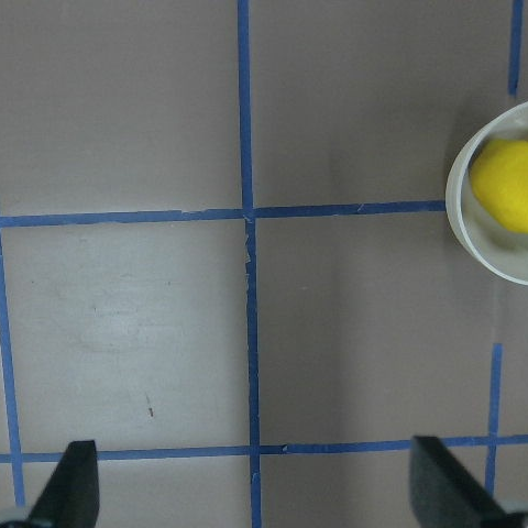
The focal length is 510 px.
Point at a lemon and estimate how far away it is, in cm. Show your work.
Position in the image: (514, 176)
Edge pixels: (514, 141), (514, 231)
Span in pixels = 231 - 141 = 90 px
Actual span ~ 7.7 cm
Distance = focal length * actual span / span in pixels = 510 * 7.7 / 90 = 43.6 cm
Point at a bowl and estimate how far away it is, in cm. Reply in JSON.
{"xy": [527, 259], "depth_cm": 47.2}
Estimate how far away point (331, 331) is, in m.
0.50
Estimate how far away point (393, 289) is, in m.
0.49
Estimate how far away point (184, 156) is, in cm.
47.0
